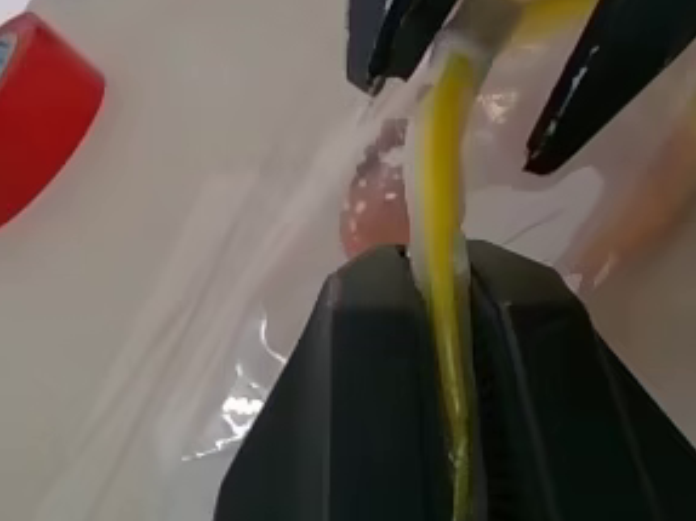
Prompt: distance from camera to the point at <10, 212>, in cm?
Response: 45.2 centimetres, roughly.

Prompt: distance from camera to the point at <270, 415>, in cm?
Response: 7.2 centimetres, roughly.

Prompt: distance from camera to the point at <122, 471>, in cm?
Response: 27.3 centimetres, roughly.

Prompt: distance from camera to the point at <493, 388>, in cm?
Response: 7.4 centimetres, roughly.

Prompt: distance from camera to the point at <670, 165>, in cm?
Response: 19.8 centimetres, roughly.

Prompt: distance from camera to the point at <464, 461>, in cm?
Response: 7.8 centimetres, roughly.

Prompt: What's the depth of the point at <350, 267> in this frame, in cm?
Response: That's 8.3 centimetres.

